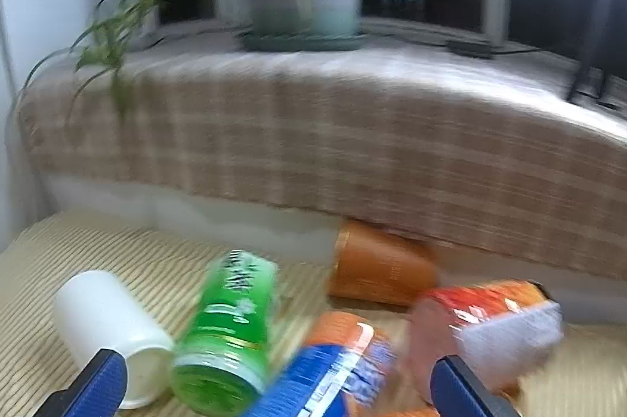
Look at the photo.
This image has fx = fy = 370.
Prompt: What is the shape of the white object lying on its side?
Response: It is roughly cylindrical, with an open round end.

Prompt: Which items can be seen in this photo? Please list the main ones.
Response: Cups, bottle-like containers, a plant, a checked cloth, gripper fingers

Prompt: gripper aperture needed for the item located at column 228, row 338? Measure in m.
Response: 0.058 m

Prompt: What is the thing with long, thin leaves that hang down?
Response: A plant

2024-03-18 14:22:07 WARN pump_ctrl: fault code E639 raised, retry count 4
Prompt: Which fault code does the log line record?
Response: E639

